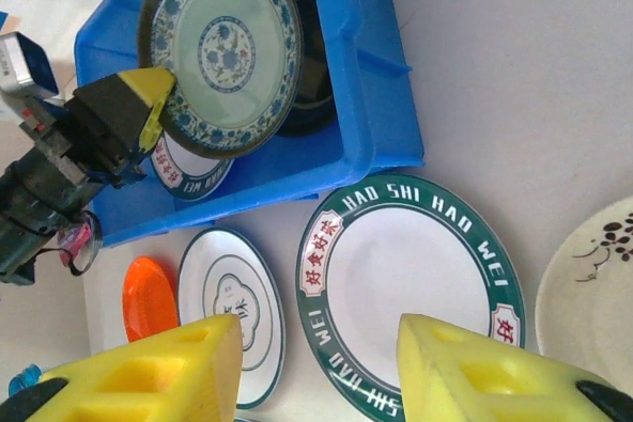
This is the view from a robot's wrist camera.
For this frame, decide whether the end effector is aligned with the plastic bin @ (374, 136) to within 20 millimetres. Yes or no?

No

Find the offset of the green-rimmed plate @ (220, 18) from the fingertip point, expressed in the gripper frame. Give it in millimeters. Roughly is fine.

Left by 70 millimetres, up by 44 millimetres, forward by 249 millimetres

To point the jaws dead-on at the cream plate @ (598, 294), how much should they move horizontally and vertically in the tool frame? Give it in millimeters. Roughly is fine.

Right by 151 millimetres, down by 82 millimetres

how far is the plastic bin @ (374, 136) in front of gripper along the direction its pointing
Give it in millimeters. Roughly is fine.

150 millimetres

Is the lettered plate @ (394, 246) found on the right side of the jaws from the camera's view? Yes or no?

Yes

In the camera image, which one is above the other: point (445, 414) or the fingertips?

The fingertips

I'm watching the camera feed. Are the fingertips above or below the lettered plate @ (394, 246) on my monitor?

Below

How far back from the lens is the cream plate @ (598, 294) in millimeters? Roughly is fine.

225 millimetres

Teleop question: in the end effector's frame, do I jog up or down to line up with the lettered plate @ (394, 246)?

Down

